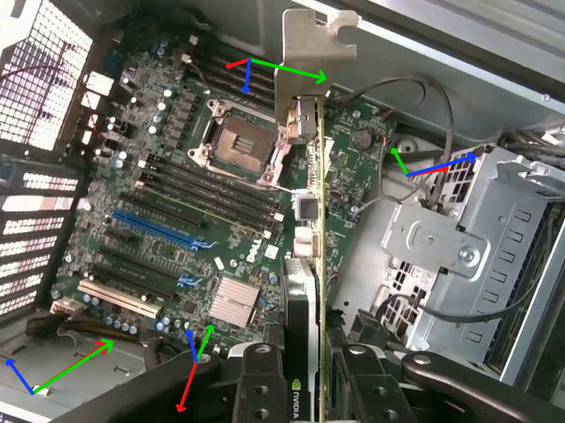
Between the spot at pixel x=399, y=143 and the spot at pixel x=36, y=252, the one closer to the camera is the spot at pixel x=36, y=252.
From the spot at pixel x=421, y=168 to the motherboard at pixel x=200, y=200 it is 246 millimetres.
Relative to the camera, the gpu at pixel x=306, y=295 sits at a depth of 133 millimetres.
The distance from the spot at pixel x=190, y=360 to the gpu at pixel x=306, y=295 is 49 millimetres.
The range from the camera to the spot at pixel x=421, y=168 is 414 millimetres.
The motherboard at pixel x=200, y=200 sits 388 millimetres from the camera.
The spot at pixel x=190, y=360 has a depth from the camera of 98 millimetres.
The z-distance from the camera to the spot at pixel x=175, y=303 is 392 millimetres.
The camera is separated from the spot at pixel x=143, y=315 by 391 millimetres.
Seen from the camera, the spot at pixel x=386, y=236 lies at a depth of 321 millimetres.
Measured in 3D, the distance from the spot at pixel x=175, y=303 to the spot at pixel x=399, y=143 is 301 millimetres.
